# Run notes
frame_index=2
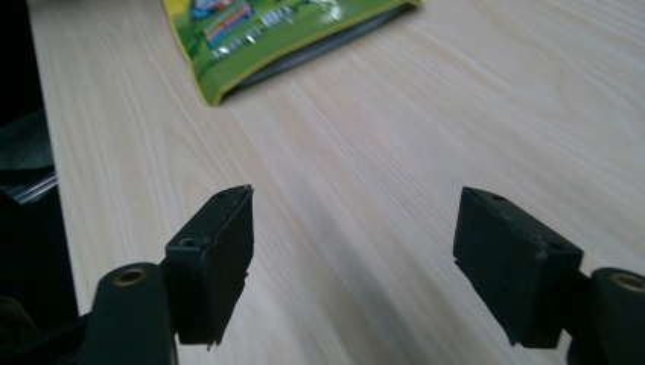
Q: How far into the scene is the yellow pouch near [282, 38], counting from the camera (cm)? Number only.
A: 19
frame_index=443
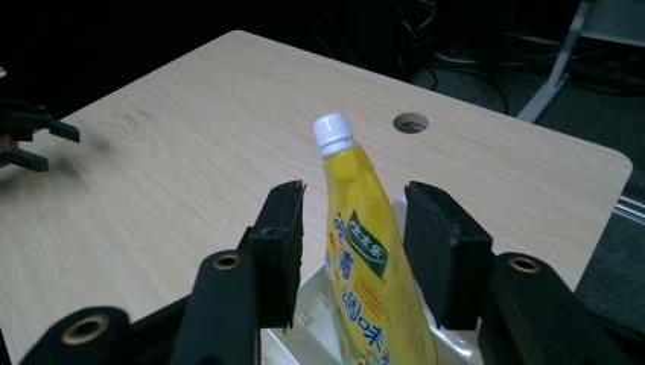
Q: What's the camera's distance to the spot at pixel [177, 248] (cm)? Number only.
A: 39
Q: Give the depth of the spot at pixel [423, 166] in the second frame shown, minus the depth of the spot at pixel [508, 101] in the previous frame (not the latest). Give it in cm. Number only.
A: 26
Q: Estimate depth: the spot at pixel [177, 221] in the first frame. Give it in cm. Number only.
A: 16
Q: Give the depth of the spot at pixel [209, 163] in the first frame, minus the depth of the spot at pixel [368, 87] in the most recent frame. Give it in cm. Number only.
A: -37
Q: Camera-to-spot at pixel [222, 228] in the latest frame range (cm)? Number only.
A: 39
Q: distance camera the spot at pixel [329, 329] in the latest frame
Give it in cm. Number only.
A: 29
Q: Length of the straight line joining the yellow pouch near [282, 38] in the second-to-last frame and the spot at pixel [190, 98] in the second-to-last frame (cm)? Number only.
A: 7
